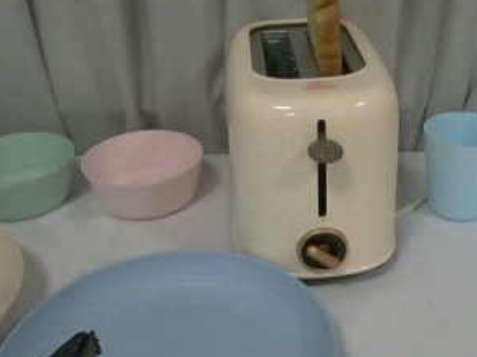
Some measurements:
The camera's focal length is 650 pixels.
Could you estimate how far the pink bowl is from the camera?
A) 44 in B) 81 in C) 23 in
C
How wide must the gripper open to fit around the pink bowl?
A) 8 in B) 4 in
B
